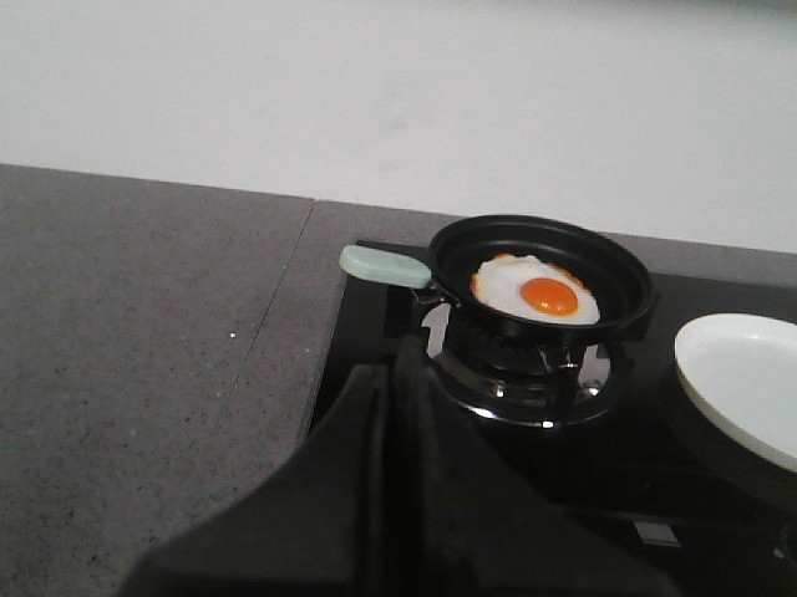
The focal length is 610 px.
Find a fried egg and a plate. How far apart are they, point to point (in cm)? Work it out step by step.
Fried egg: pixel (524, 286), depth ≈ 44.9 cm
Plate: pixel (735, 357), depth ≈ 52.3 cm
Gap in the image plane ≈ 20.3 cm
Depth gap = 52.3 − 44.9 = 7.4 cm
Distance = √(gap in the image plane² + depth gap²) = √(20.3² + 7.4²) = 21.6 cm
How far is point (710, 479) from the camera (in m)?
0.404
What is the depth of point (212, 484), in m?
0.369
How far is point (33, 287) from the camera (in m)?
0.526
